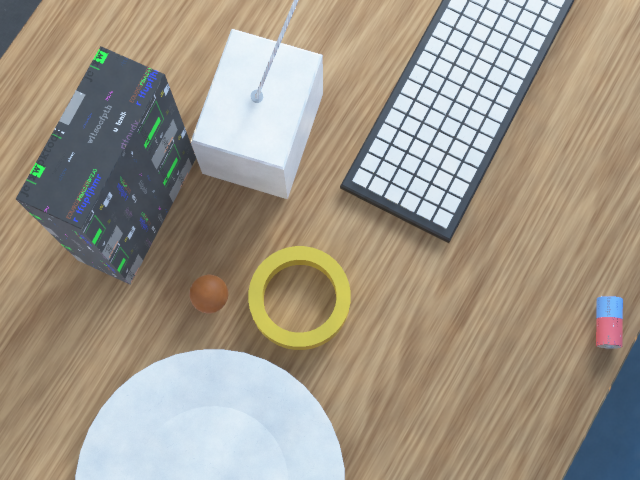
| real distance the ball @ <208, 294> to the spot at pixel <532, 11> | 47.3 centimetres |
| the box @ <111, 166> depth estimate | 90.1 centimetres |
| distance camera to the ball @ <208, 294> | 106.9 centimetres |
